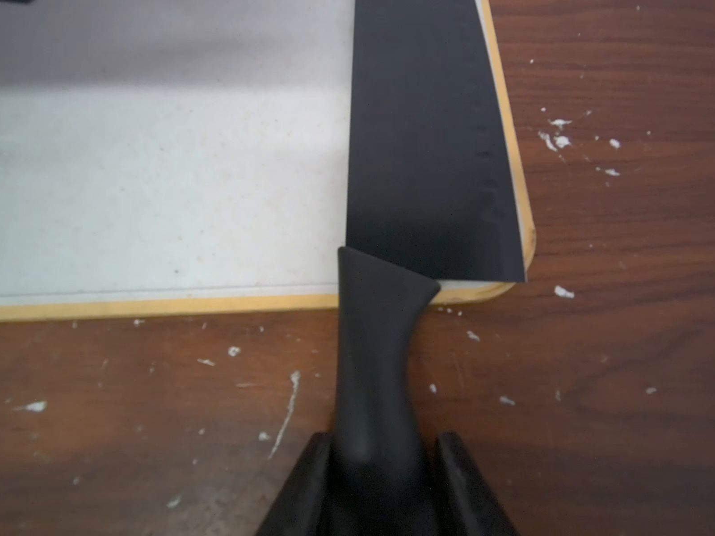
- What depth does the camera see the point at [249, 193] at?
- It's 12.9 centimetres away.
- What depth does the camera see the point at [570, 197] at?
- It's 12.9 centimetres away.
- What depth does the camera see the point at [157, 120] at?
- It's 14.2 centimetres away.
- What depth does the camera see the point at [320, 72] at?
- It's 14.9 centimetres away.
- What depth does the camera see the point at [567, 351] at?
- It's 10.9 centimetres away.
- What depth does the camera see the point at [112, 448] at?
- It's 10.5 centimetres away.
